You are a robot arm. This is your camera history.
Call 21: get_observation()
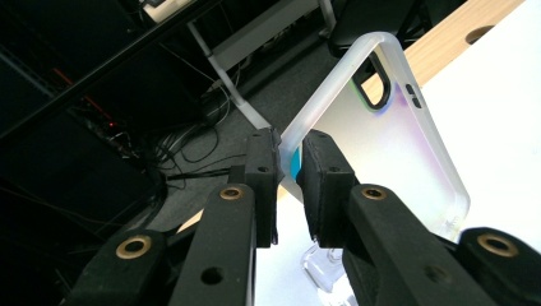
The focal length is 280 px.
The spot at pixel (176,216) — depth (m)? 1.4m
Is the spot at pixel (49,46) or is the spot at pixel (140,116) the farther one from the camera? the spot at pixel (140,116)
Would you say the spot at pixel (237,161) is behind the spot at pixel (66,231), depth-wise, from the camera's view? yes
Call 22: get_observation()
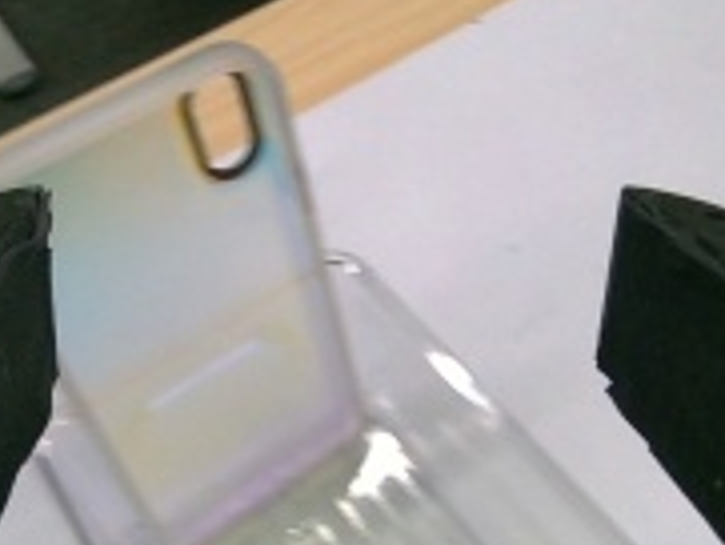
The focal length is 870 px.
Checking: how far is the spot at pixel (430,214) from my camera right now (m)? 0.3m
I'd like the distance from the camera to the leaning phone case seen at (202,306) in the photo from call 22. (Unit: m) 0.2m
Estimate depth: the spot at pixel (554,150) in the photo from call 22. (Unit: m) 0.4m
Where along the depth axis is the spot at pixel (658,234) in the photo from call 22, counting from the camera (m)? 0.1m
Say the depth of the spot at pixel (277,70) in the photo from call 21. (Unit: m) 1.8m
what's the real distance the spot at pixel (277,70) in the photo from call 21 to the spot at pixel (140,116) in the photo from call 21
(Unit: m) 0.9m
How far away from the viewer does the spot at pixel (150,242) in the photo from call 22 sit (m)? 0.2m
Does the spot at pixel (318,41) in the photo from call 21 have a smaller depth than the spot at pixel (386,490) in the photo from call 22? no
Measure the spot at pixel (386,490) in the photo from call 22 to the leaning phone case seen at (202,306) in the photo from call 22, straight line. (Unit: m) 0.1m
